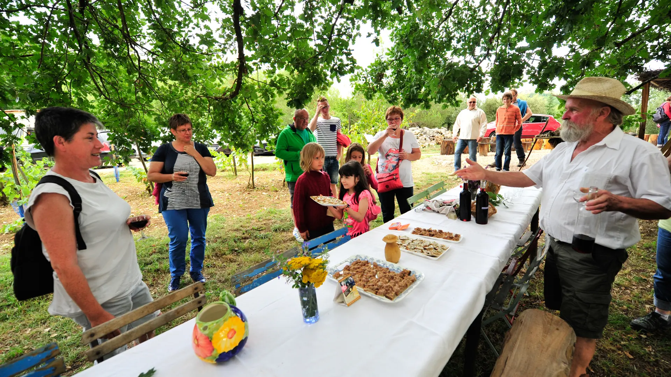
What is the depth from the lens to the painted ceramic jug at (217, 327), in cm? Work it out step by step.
Edges: (223, 290), (223, 361)
Physical size across the line of sight ≈ 28.1 cm
Size in the image = 361 - 290 = 71 px
Focal length ≈ 260 px
Distance = focal length * physical size / size in the image = 260 * 28.1 / 71 = 102.9 cm
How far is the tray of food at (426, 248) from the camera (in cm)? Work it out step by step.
Edges: (398, 238), (447, 251)
Physical size across the line of sight ≈ 38.1 cm
Size in the image = sqrt((447 - 398)^2 + (251 - 238)^2) = 51 px
Distance = focal length * physical size / size in the image = 260 * 38.1 / 51 = 194.2 cm
